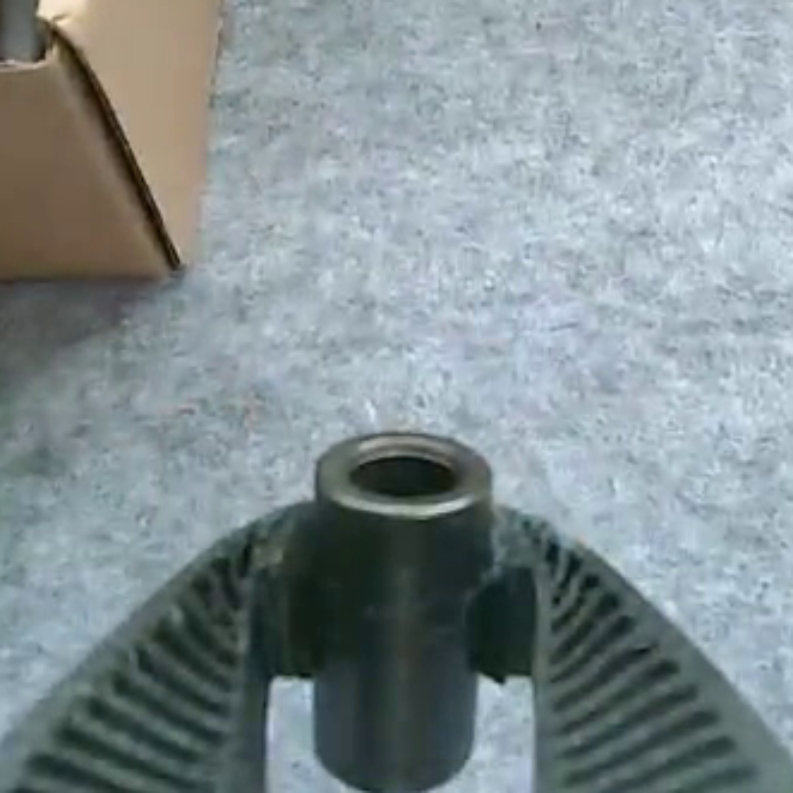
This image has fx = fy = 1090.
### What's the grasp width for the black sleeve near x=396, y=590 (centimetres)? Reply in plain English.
The black sleeve near x=396, y=590 is approximately 1.9 centimetres in width.

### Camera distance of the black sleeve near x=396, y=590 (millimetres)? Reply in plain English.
The distance from the camera to the black sleeve near x=396, y=590 is 109 millimetres.

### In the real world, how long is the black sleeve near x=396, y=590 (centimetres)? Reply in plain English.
At full length, the black sleeve near x=396, y=590 measures close to 3.8 centimetres.

